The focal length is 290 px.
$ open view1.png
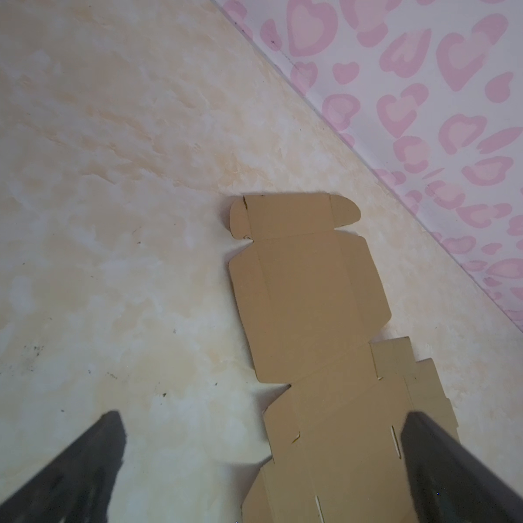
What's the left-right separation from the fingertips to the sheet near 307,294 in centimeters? right: 5.9
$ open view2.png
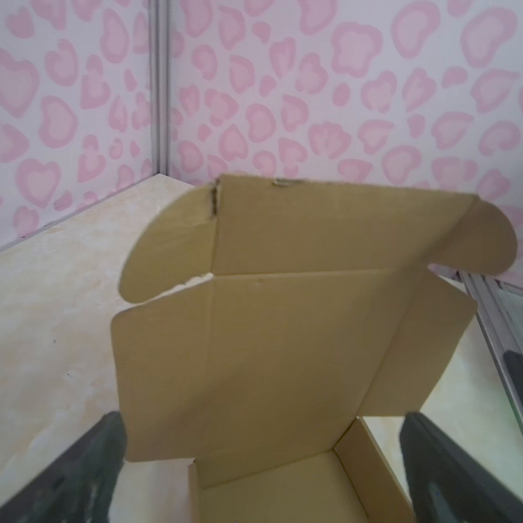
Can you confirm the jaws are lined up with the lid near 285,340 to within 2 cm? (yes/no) no
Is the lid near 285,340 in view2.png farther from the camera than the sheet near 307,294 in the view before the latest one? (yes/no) no
